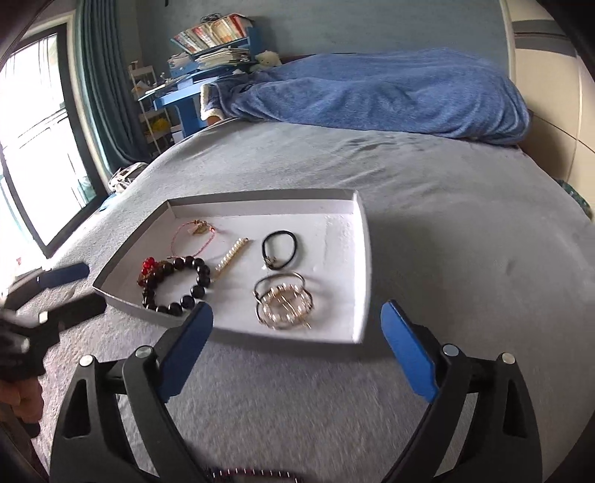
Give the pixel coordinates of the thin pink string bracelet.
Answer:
(193, 233)

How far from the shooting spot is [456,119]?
0.537m

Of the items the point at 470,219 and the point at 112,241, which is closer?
the point at 470,219

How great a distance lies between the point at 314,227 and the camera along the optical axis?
271 mm

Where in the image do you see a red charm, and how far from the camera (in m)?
[148, 265], 0.232 m

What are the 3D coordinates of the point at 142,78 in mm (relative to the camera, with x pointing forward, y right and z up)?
(1316, -1382, 1512)

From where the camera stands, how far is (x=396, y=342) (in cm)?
8.8

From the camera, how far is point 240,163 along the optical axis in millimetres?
493

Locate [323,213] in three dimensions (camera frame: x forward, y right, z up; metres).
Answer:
(0.288, 0.037, 0.039)

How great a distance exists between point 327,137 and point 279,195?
399 millimetres

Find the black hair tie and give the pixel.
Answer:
(279, 248)

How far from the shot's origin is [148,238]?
0.287 meters

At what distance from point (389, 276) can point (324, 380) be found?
0.116 metres

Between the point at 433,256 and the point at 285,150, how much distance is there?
1.390 feet

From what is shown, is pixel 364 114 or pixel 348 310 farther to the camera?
pixel 364 114

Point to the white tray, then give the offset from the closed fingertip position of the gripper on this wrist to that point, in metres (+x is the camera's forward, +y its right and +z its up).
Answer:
(362, 260), offset (0.059, 0.057, 0.023)

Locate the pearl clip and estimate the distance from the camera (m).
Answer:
(231, 256), 0.250 m

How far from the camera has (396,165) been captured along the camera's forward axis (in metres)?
0.405

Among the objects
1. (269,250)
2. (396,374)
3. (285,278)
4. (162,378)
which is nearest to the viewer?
(162,378)

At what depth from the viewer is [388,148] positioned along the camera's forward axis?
486 millimetres

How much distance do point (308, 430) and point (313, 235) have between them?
0.653 feet

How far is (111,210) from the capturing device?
407 millimetres

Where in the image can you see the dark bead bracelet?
[176, 286]
